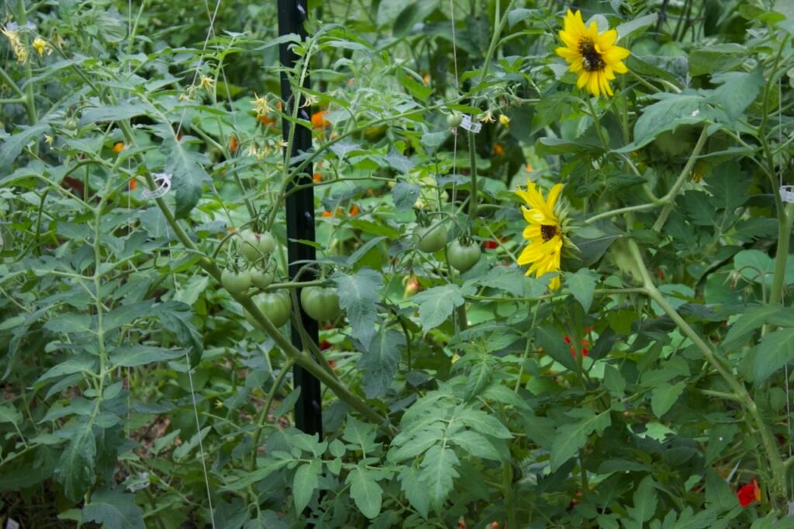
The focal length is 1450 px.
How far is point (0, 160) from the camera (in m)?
1.825
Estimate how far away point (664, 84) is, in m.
2.033
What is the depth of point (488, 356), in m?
1.897
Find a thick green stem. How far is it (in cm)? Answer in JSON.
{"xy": [257, 315], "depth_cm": 204.1}
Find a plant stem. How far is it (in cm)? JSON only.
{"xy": [723, 372], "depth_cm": 192.1}
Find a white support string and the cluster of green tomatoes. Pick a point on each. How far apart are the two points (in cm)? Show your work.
White support string: pixel (199, 438), depth ~ 211.8 cm
Cluster of green tomatoes: pixel (265, 277), depth ~ 199.3 cm
Offset in the image plane ~ 25.9 cm
Depth offset = 211.8 - 199.3 = 12.5 cm
Total distance = sqrt(offset in the image plane**2 + depth offset**2) = sqrt(25.9**2 + 12.5**2) = 28.8 cm
